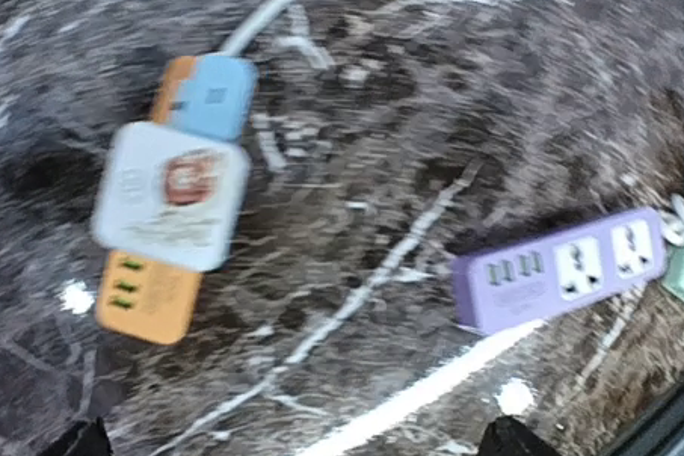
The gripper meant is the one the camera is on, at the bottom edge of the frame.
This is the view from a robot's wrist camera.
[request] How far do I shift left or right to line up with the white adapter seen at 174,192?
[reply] left: 5.2 cm
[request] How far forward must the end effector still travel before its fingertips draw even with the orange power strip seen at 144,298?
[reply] 15.4 cm
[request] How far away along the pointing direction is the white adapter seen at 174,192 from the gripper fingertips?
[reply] 13.1 cm
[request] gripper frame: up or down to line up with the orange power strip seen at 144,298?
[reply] down
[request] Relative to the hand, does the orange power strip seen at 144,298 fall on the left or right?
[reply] left
